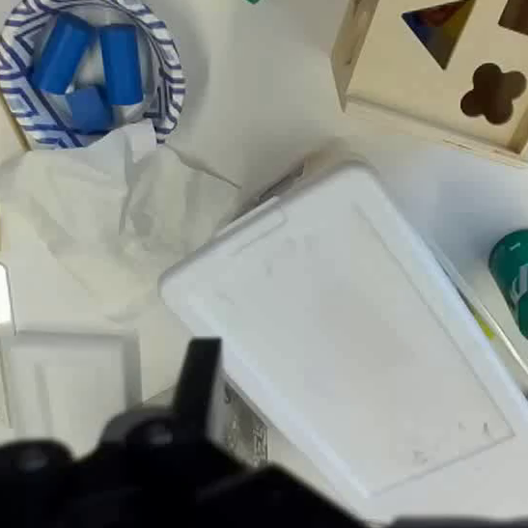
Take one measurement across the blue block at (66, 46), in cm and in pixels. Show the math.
Real span ≈ 6.7 cm
Edge pixels: (43, 93), (80, 19)
Apparent span = √((80 − 43)² + (93 − 19)²) = 83 px
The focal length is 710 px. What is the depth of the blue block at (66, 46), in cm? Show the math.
Depth = focal length × real span / apparent span = 710 × 6.7 / 83 = 57.3 cm
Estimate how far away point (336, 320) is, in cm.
56.2
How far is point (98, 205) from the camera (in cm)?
63.8
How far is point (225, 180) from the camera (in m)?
0.66
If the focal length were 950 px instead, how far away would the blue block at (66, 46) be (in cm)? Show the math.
Depth = focal length × real span / apparent span = 950 × 6.7 / 83 = 76.7 cm
